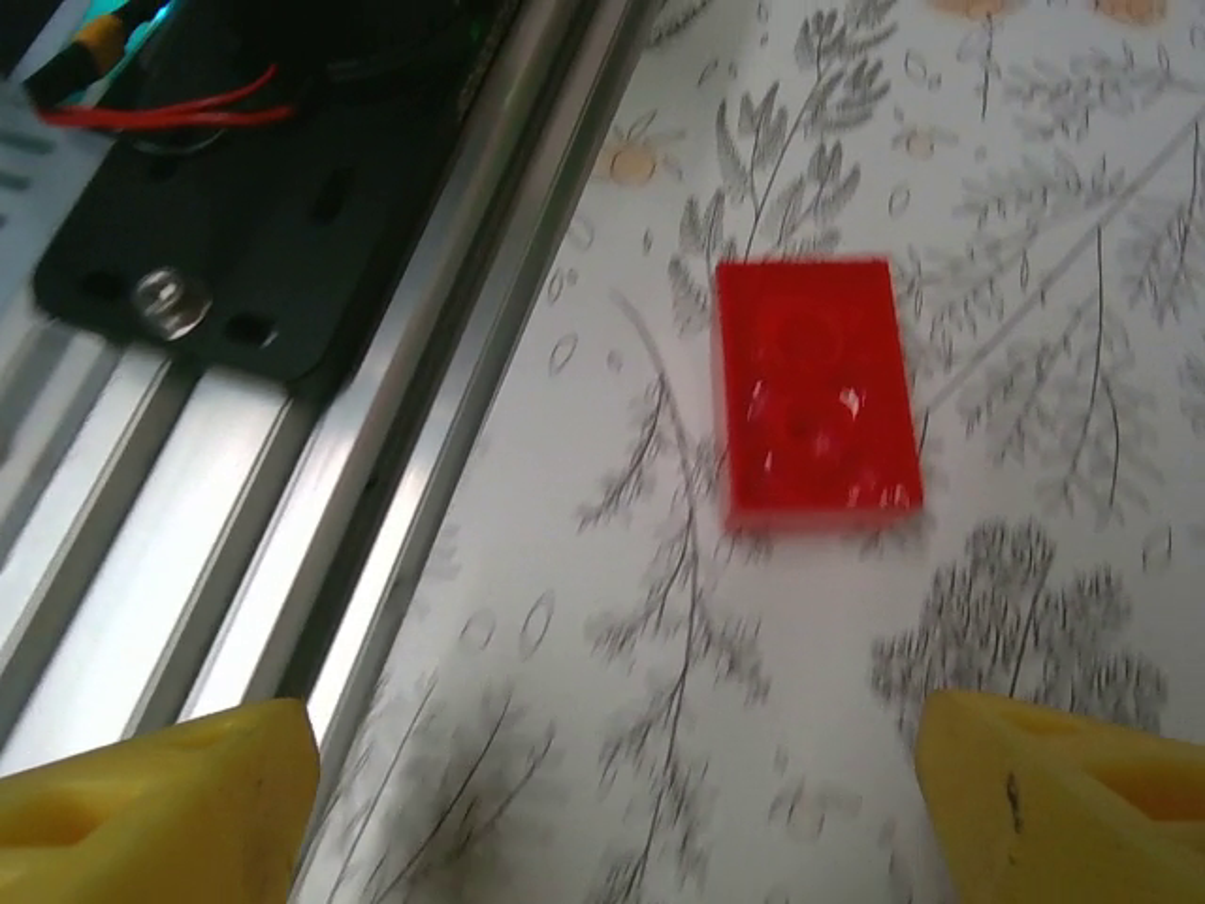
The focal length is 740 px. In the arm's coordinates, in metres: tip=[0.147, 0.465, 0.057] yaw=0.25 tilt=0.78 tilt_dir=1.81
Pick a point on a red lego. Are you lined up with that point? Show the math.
Red lego: pixel (814, 415)
Where the gripper would land if lowered straight down: (613, 725)
Offset right in the image ≈ 0.037 m
Offset up in the image ≈ 0.052 m
Image right, in the arm's axes = (cos(yaw), sin(yaw)) = (cos(0.25), sin(0.25)) = (0.969, 0.247)
Image up, in the arm's axes = (-sin(yaw), cos(yaw)) = (-0.247, 0.969)
Move = offset right × image right + offset up × image up = 0.037 × (0.969, 0.247) + 0.052 × (-0.247, 0.969) = (0.023, 0.060) m
Target = tip + move = (0.147, 0.465) + (0.023, 0.060) = (0.170, 0.525) m
Distance to move = √(0.023² + 0.060²) = 0.064 m
Lined up (within 0.02 m)? 0.064 ≥ 0.02, so no
